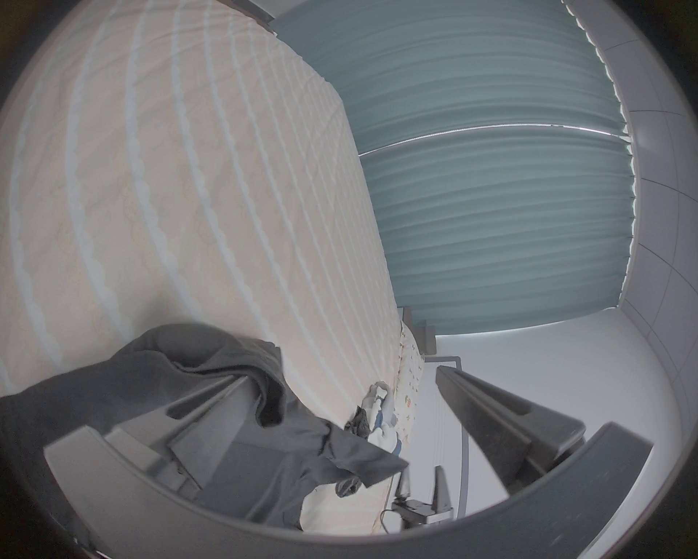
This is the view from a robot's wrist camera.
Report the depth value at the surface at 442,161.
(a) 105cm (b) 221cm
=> (a) 105cm
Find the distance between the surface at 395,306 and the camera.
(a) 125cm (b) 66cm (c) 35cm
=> (a) 125cm
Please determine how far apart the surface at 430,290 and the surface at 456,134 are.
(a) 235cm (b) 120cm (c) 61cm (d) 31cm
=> (b) 120cm
